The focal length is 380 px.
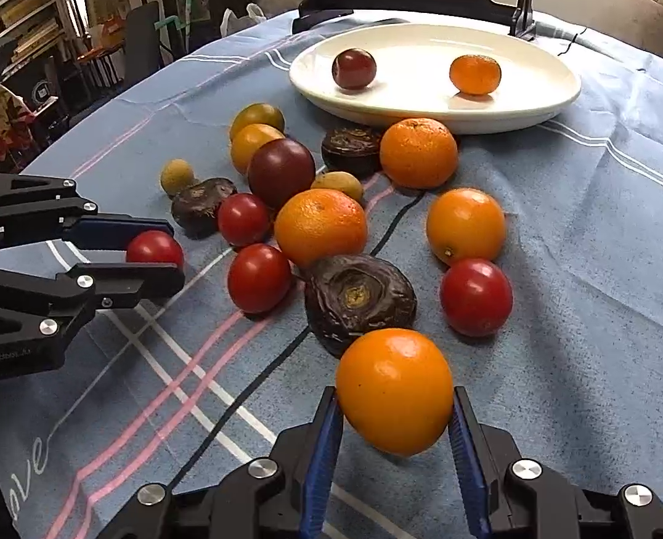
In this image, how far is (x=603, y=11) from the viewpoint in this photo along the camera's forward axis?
683 millimetres

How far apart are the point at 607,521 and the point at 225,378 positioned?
0.144 m

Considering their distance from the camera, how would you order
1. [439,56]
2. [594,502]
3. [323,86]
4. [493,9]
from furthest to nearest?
[493,9]
[439,56]
[323,86]
[594,502]

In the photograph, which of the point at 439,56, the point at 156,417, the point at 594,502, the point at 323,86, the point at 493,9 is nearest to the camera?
the point at 594,502

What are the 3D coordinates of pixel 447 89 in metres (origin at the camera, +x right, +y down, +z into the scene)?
(0.095, -0.161, 0.296)

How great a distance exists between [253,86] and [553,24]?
1.623 feet

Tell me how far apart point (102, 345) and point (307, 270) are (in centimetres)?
11.8

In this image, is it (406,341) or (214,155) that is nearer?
(406,341)

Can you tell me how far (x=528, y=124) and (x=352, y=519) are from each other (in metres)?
0.254

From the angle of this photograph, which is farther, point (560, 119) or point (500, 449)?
point (560, 119)

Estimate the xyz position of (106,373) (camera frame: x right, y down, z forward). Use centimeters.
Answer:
(-11.5, 4.8, 16.0)

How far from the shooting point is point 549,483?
0.059 meters

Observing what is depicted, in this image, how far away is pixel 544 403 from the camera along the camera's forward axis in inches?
4.78

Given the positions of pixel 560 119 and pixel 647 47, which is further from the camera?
pixel 647 47

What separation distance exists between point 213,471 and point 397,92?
307 mm

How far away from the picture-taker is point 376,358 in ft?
0.336

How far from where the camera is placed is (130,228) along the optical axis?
17.4cm

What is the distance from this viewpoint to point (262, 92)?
1.167 feet

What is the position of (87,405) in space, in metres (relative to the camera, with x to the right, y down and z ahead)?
(-0.123, 0.061, 0.150)

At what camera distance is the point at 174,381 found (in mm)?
154

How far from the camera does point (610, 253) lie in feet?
0.541

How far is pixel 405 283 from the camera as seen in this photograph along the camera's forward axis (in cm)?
15.0

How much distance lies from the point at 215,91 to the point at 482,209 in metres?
0.339
